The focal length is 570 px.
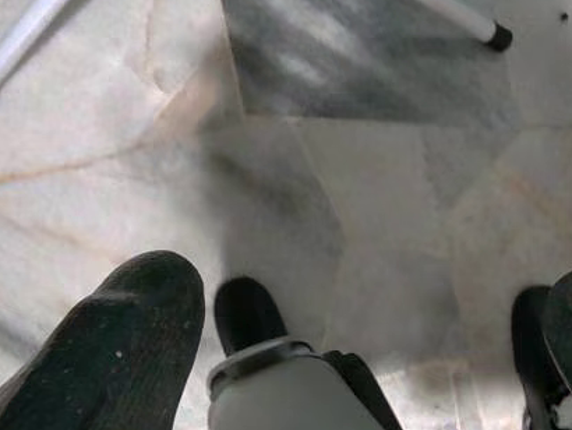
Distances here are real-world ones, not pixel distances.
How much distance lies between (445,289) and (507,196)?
0.438 feet

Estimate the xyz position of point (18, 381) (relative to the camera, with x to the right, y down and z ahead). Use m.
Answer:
(-0.030, 0.019, 0.066)

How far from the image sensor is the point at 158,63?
2.179 ft

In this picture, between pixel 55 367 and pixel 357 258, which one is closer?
pixel 55 367

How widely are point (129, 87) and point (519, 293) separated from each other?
0.507 m

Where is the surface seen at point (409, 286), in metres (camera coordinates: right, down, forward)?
(0.142, 0.083, 0.639)

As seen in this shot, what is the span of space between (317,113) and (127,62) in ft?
0.728

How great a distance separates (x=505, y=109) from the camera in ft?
2.169

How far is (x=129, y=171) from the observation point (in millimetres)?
653

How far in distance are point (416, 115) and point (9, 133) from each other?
46.0 centimetres

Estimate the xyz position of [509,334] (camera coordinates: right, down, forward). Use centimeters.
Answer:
(26.0, 13.9, 63.3)

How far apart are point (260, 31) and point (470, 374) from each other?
0.465 meters

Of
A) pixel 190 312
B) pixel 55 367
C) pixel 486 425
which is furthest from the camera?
pixel 486 425

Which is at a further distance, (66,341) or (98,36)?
(98,36)

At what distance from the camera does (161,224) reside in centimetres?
64.7

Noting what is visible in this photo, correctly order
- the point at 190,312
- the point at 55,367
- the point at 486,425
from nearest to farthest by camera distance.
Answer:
the point at 55,367 < the point at 190,312 < the point at 486,425

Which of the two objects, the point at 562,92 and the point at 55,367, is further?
the point at 562,92

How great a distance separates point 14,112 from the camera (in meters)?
0.661

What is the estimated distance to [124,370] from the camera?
0.069 m

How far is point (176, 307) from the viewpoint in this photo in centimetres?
8.8

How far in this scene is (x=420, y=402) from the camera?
2.052ft

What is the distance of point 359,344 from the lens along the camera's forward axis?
63.3cm

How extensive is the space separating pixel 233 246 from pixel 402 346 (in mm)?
223
